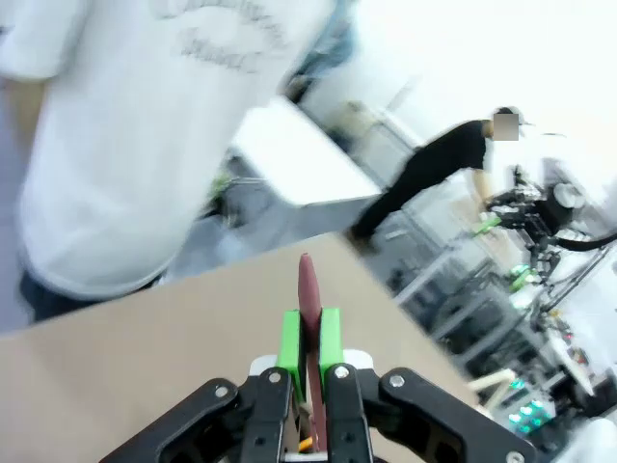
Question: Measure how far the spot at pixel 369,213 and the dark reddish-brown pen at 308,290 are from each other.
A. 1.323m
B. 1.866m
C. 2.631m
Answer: C.

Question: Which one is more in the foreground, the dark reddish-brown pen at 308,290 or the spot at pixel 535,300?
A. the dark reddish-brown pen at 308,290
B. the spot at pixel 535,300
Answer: A.

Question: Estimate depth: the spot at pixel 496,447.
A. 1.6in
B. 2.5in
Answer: B.

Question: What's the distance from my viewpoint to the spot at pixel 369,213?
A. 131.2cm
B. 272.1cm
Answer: B.

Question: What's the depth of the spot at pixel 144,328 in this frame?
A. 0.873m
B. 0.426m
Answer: B.

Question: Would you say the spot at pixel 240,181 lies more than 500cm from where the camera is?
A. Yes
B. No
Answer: B.

